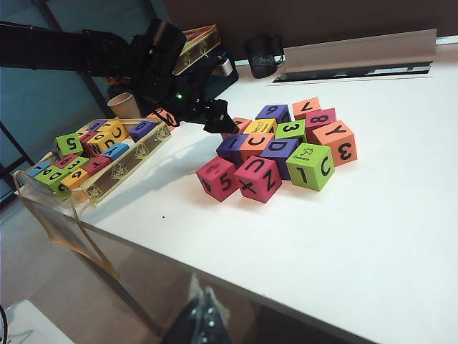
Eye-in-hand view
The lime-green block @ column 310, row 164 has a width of 0.078 metres.
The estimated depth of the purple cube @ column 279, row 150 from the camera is 0.537 metres.
